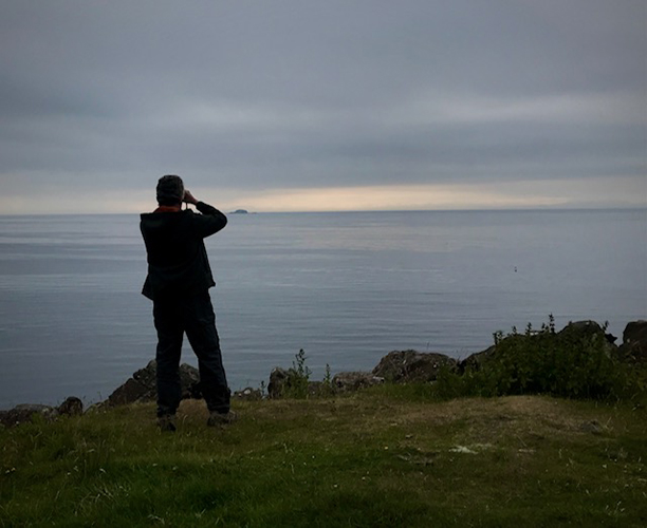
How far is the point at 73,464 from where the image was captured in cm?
773

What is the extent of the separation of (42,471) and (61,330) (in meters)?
27.9

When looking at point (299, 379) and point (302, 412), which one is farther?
point (299, 379)

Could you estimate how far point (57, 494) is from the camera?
6961 millimetres

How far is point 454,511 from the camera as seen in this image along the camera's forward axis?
6176 mm

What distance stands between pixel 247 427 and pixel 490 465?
3357 mm

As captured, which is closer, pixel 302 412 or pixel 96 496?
pixel 96 496

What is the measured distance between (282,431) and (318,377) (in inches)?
572

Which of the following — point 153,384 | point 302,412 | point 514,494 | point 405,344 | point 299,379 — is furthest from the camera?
point 405,344

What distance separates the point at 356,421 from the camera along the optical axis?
379 inches

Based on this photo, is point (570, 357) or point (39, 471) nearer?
point (39, 471)

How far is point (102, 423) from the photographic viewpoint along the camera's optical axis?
30.1 feet

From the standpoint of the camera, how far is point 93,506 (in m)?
6.57

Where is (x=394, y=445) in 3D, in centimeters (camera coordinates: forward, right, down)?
(810, 79, 200)

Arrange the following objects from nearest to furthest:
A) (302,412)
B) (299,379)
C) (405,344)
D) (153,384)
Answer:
1. (302,412)
2. (299,379)
3. (153,384)
4. (405,344)

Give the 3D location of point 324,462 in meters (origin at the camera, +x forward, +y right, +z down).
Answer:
(7.55, 0.01, 2.03)

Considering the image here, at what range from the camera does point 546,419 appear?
29.9 feet

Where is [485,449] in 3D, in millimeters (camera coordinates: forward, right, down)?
(7895, 1741, 1991)

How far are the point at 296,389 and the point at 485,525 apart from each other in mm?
6987

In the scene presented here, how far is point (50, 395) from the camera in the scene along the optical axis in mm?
22859

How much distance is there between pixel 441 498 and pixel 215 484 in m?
2.10

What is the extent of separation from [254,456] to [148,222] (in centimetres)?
315

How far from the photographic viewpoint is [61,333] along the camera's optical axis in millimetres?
33219
